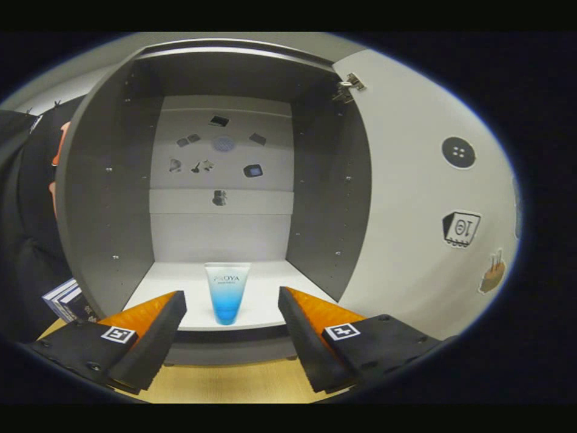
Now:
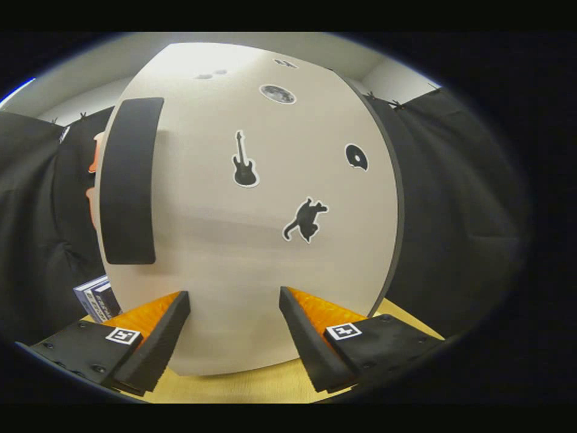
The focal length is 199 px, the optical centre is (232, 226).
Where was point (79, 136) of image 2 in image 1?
[49, 126]
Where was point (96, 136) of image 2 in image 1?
[63, 126]
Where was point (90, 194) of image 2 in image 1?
[53, 189]
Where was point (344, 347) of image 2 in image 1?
on the gripper
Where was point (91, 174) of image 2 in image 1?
[54, 167]
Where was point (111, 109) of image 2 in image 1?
[83, 97]
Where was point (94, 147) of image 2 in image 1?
[60, 137]
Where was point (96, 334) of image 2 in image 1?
on the gripper
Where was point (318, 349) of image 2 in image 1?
on the gripper
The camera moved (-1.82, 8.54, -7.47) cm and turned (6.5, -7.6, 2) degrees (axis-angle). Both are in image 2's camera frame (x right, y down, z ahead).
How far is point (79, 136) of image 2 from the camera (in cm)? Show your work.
In image 1: (49, 126)
Lens distortion: too large to triangulate
Depth ≈ 77.0 cm
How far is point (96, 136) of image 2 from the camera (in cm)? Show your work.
In image 1: (63, 126)
Lens distortion: too large to triangulate
Depth ≈ 76.1 cm
